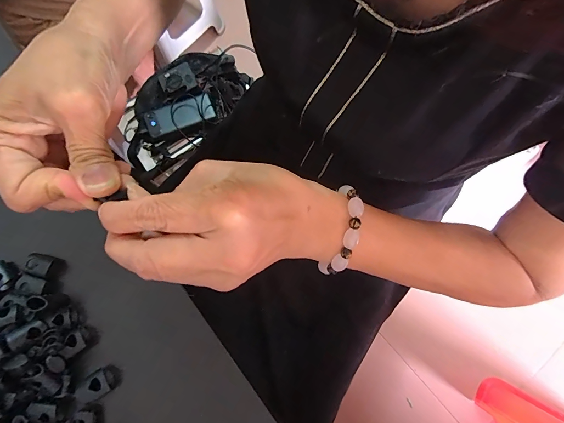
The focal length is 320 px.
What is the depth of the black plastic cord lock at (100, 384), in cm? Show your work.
Opposite edges: (76, 399), (119, 369)
Real size ≈ 3.3 cm
Size in pixels = √((119 − 76)² + (399 − 369)²) = 52 px
Distance from the camera = focal length × real size / size in pixels = 320 × 3.3 / 52 = 20.3 cm
